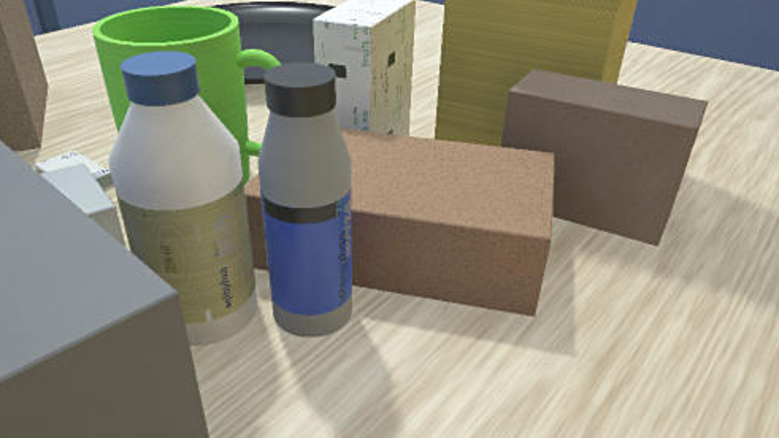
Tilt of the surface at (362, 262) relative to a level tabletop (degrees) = 90°
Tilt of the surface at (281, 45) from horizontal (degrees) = 0°
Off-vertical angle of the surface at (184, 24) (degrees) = 0°
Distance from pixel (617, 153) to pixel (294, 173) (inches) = 8.3 inches
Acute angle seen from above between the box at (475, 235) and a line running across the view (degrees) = 13°
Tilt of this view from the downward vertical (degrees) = 58°
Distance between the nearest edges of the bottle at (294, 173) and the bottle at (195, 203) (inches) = 0.3 inches
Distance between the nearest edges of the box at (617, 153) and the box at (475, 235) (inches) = 0.4 inches
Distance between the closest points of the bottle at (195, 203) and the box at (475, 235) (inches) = 0.5 inches
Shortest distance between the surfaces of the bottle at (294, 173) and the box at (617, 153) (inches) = 5.7 inches
